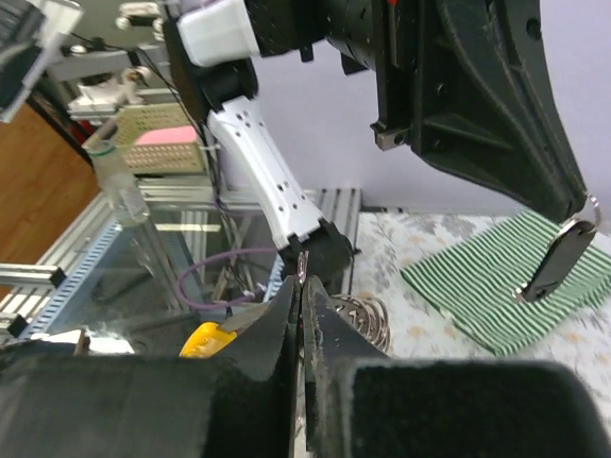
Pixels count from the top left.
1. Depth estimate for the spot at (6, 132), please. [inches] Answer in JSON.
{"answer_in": 76.2}
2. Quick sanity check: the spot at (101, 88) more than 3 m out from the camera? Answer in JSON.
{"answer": false}
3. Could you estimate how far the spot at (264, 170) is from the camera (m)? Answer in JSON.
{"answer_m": 0.523}
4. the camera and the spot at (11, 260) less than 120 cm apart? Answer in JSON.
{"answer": false}
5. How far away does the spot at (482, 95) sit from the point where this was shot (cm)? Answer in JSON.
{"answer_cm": 17.7}
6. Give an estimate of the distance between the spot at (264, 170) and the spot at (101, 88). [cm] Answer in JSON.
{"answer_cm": 106.7}
